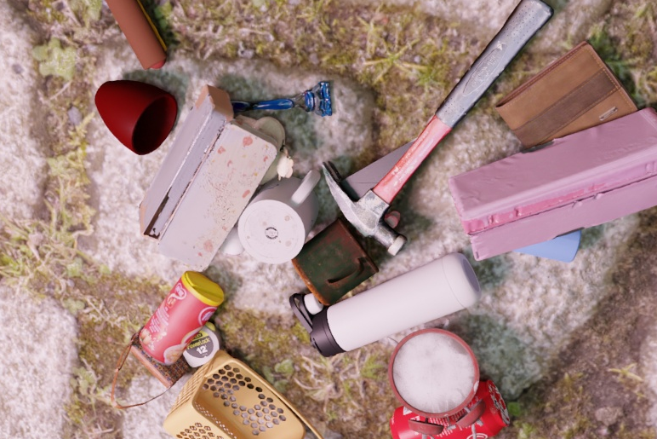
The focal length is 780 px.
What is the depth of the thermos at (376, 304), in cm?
100.8
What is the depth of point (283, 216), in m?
0.935
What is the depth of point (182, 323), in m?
1.055
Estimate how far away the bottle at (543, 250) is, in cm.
93.3
